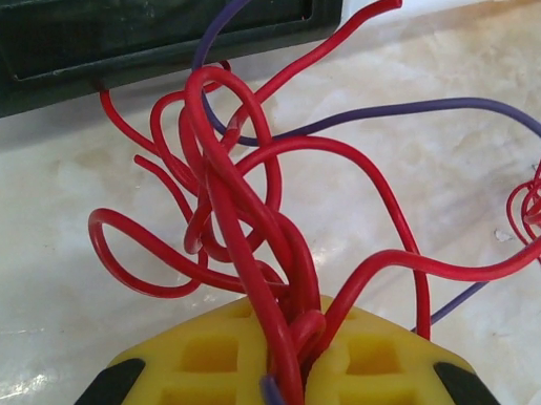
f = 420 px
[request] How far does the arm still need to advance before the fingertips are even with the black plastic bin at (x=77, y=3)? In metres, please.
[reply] Approximately 0.041 metres.
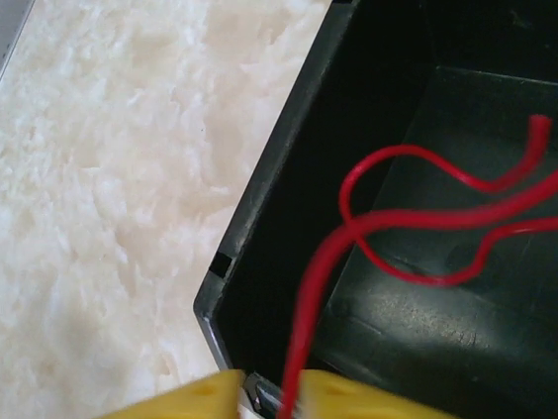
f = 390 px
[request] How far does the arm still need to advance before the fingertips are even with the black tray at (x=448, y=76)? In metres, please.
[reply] Approximately 0.115 metres.
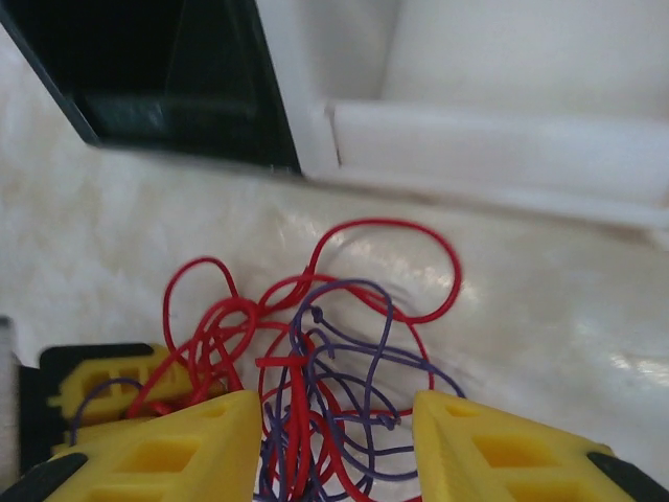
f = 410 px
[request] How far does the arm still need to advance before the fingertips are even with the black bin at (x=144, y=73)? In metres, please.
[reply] Approximately 0.155 metres.
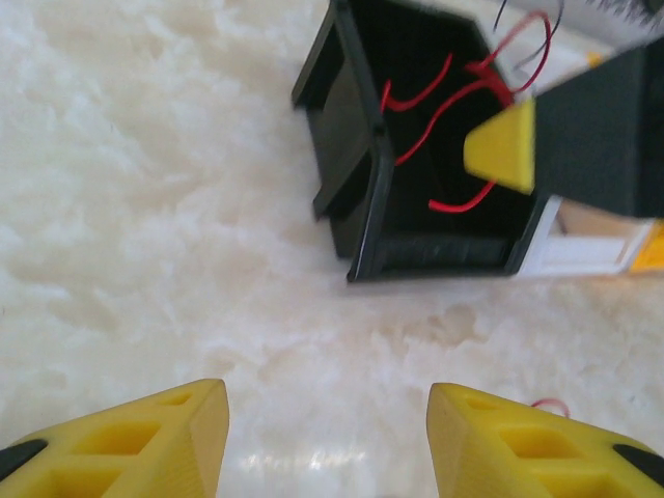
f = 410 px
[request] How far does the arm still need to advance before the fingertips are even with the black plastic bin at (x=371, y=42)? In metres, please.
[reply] Approximately 0.246 metres.
